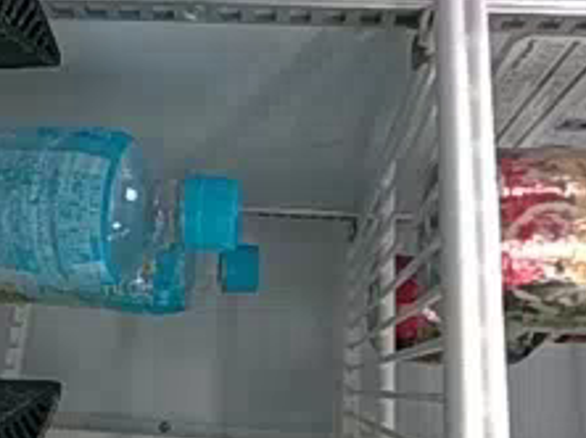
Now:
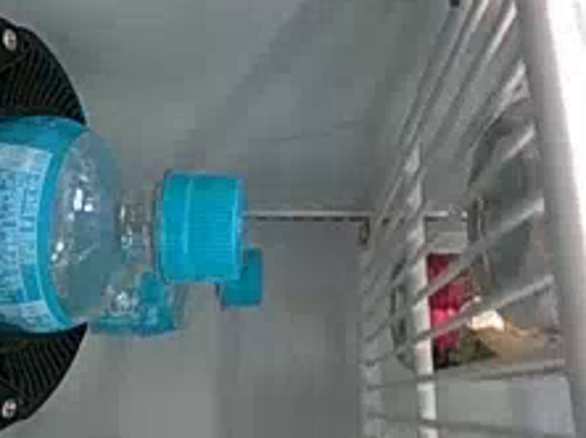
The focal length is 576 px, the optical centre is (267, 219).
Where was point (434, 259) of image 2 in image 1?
[400, 259]
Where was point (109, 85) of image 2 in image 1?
[137, 105]
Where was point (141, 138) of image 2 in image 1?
[160, 145]
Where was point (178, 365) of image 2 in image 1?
[183, 341]
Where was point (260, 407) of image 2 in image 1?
[254, 381]
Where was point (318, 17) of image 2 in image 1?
[310, 64]
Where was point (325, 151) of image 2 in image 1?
[319, 162]
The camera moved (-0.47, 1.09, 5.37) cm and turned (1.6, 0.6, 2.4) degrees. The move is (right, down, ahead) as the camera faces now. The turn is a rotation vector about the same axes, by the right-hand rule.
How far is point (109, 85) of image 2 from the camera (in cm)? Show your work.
In image 1: (137, 105)
Lens distortion: small
Corrected for the turn = (137, 105) rotated by (-1.6, -0.6, -2.4) degrees = (127, 127)
Disparity in y = 127 - 85 = 42 px
Pixels from centre = 127 - 219 = -92 px
Depth = (focal length * move down - pixels from centre * move ahead) / disparity = (576 * 1.09 - (-92) * 5.37) / 42 = (627.84 - (-494.04)) / 42 = 1121.88 / 42 = 26.7 cm
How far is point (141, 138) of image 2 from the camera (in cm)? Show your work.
In image 1: (160, 145)
Lens distortion: small
Corrected for the turn = (160, 145) rotated by (-1.6, -0.6, -2.4) degrees = (151, 166)
Disparity in y = 166 - 138 = 28 px
Pixels from centre = 166 - 219 = -53 px
Depth = (focal length * move down - pixels from centre * move ahead) / disparity = (576 * 1.09 - (-53) * 5.37) / 28 = (627.84 - (-284.61)) / 28 = 912.45 / 28 = 32.6 cm
